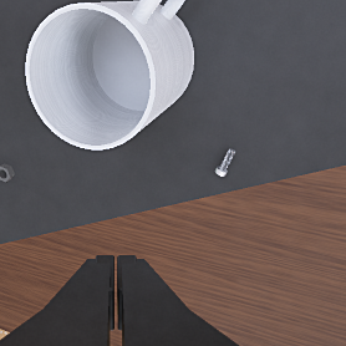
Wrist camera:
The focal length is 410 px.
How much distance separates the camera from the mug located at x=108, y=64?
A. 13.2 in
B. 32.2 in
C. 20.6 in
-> A.
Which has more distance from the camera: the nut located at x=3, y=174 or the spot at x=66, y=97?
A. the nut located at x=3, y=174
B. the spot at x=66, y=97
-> A.
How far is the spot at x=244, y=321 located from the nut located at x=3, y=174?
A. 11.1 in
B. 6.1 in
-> A.
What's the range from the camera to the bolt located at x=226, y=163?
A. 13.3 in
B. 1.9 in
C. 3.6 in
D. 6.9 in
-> A.
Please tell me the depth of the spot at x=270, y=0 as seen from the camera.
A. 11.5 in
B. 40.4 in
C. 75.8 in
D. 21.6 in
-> A.
